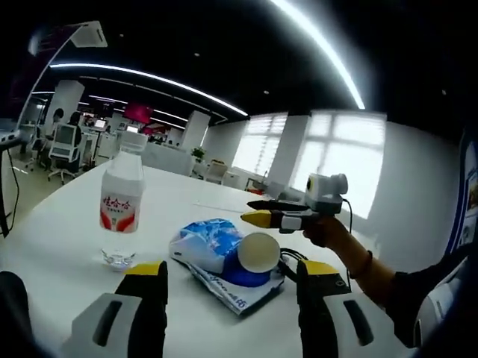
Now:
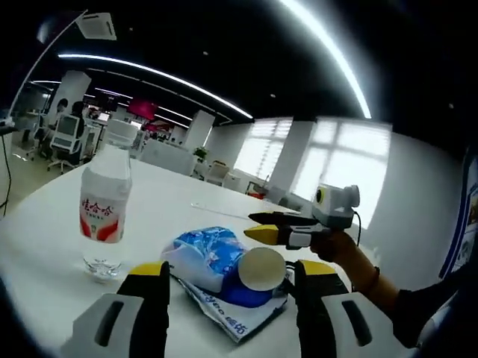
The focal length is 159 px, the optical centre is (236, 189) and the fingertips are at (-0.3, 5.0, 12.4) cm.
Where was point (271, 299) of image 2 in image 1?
[269, 280]
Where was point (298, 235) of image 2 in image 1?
[289, 218]
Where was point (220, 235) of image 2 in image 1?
[221, 225]
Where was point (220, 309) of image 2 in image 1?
[223, 286]
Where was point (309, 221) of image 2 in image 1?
[301, 208]
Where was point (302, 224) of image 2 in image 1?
[293, 209]
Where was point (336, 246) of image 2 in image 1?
[327, 231]
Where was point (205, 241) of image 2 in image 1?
[208, 230]
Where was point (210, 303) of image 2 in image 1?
[214, 282]
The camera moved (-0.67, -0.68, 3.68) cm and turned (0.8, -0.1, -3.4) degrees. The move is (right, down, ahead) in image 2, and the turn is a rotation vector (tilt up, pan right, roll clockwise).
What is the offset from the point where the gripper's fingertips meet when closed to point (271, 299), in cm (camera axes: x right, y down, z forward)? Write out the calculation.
Same point in image 1: (269, 280)
Lens distortion: too large to triangulate
Depth by eye: about 19.7 cm
Right of the camera: about 5.4 cm
Down from the camera: about 17.0 cm
Offset = (right, down, depth) - fingertips = (5.4, 17.0, 19.7) - (-0.3, 5.0, 12.4) = (5.7, 12.0, 7.3) cm
Between the fingers? no
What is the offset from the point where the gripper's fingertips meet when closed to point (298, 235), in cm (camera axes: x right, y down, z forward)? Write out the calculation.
Same point in image 1: (289, 218)
Lens distortion: too large to triangulate
Depth by eye: about 21.2 cm
Right of the camera: about 9.1 cm
Down from the camera: about 6.7 cm
Offset = (right, down, depth) - fingertips = (9.1, 6.7, 21.2) - (-0.3, 5.0, 12.4) = (9.4, 1.7, 8.8) cm
Between the fingers? no
